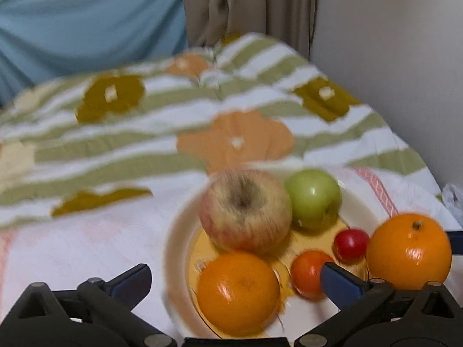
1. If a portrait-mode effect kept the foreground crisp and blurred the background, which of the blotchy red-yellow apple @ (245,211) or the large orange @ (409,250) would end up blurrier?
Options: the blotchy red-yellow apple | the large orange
the blotchy red-yellow apple
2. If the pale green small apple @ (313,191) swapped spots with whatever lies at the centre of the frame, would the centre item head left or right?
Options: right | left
right
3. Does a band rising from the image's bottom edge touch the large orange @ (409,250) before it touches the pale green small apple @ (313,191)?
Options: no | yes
yes
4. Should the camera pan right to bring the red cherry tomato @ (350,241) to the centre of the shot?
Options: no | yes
yes
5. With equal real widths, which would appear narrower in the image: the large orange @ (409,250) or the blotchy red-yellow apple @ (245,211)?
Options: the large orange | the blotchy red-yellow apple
the blotchy red-yellow apple
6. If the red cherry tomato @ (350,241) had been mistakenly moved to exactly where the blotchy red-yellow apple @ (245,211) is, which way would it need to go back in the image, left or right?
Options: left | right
right
